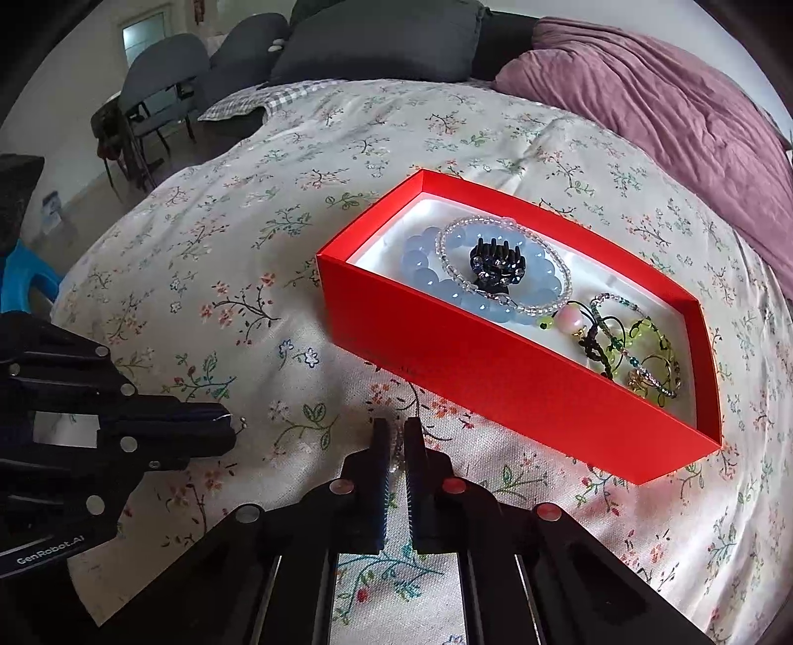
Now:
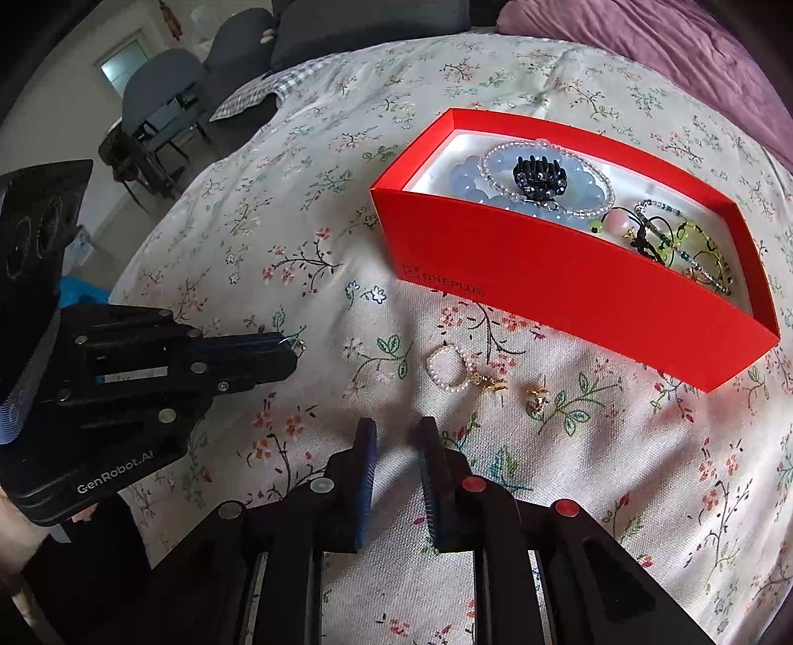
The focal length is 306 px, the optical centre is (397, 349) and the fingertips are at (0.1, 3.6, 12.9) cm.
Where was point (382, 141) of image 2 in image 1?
[349, 186]
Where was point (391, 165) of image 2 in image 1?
[344, 229]
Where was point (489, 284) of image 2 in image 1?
[423, 369]
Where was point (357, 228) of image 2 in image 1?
[301, 282]
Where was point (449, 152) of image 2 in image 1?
[411, 217]
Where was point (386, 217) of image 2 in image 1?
[328, 285]
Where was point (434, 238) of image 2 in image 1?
[372, 317]
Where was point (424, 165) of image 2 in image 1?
[380, 230]
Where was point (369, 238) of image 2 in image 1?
[312, 295]
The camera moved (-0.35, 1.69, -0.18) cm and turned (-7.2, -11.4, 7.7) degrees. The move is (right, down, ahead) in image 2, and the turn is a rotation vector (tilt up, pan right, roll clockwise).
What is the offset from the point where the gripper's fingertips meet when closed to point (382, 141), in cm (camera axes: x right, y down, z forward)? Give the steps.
In image 1: (349, 186)
Lens distortion: too large to triangulate
Estimated depth: about 21.4 cm
Right of the camera: about -1.3 cm
Down from the camera: about -17.5 cm
Offset = (right, down, depth) - fingertips = (-1.3, -17.5, 21.4) - (0.1, 3.6, 12.9) = (-1.4, -21.1, 8.5) cm
Between the fingers? no
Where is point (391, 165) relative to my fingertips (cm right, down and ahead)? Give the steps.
In image 1: (344, 229)
Lens distortion: too large to triangulate
Estimated depth: about 11.0 cm
Right of the camera: about -0.3 cm
Down from the camera: about -7.6 cm
Offset = (right, down, depth) - fingertips = (-0.3, -7.6, 11.0) - (0.1, 3.6, 12.9) = (-0.4, -11.2, -1.9) cm
Between the fingers? no
